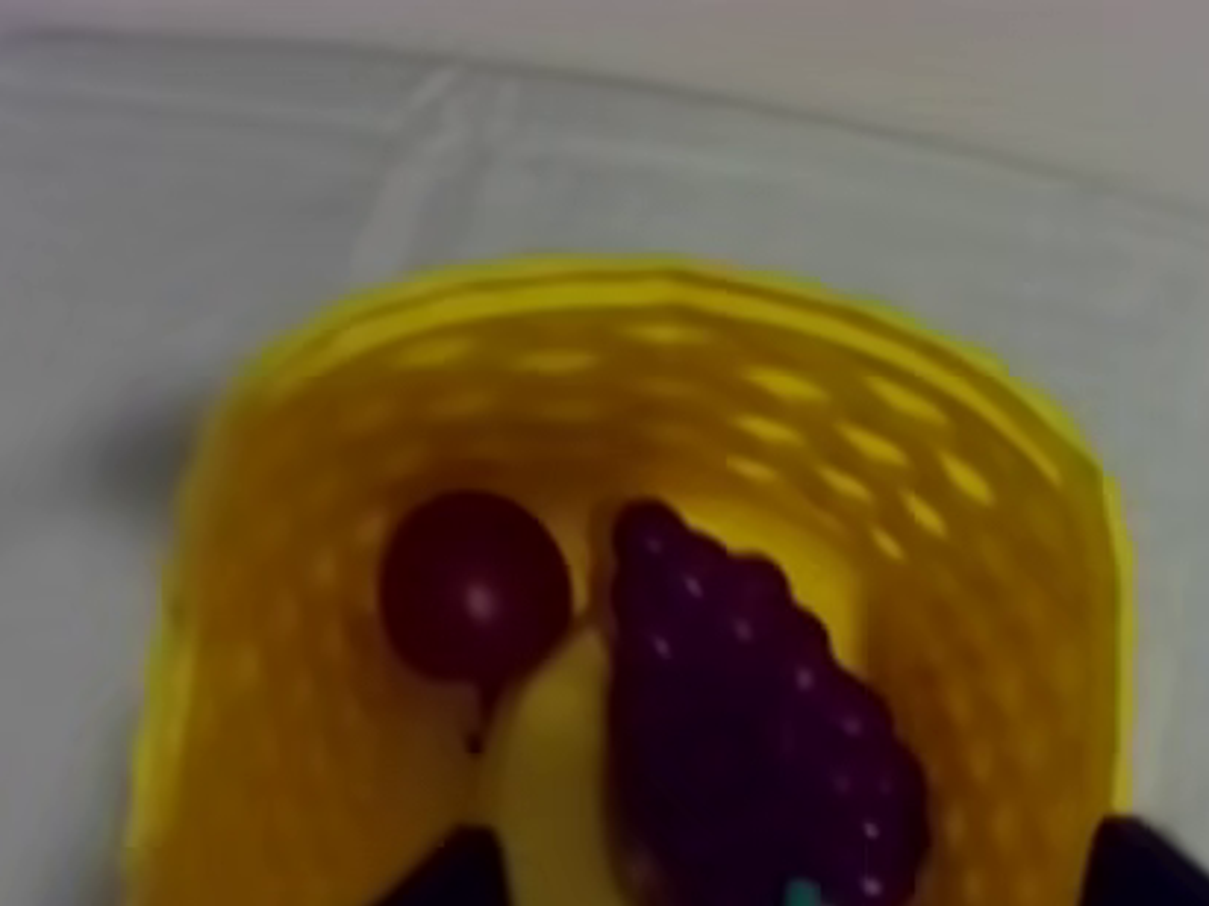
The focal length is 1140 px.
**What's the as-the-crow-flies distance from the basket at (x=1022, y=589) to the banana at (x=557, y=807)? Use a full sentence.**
Measured point to point, the basket and the banana are 0.13 m apart.

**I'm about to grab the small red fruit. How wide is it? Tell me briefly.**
Width-wise, the small red fruit comes in at 0.05 m.

